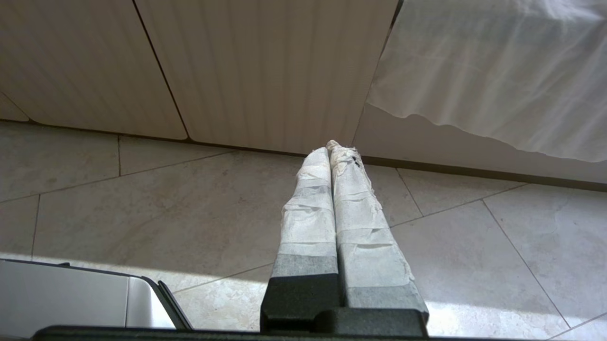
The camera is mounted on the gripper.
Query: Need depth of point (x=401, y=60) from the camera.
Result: Approximately 56.7cm.
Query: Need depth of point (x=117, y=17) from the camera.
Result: Approximately 53.4cm.
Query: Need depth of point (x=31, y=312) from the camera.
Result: Approximately 41.8cm.
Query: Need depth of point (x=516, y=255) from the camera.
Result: Approximately 79.5cm.
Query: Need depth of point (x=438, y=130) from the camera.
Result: Approximately 72.9cm.
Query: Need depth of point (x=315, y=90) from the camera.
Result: Approximately 64.1cm.
